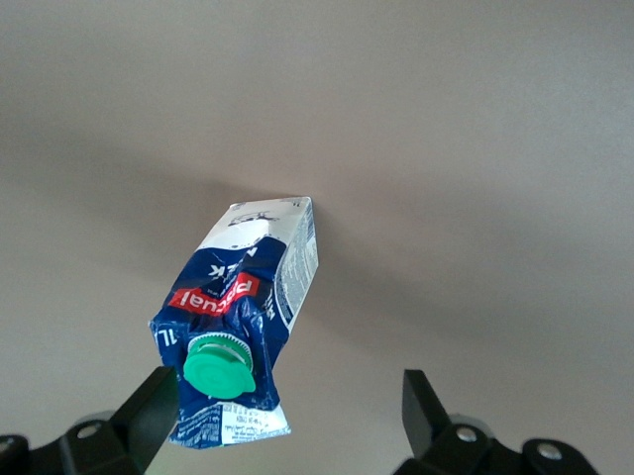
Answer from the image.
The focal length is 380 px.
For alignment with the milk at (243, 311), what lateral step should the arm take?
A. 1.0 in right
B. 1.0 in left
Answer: B. 1.0 in left
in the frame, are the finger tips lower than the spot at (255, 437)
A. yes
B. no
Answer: B. no
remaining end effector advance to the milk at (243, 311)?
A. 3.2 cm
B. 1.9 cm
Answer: B. 1.9 cm
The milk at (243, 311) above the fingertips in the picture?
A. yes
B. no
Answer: A. yes
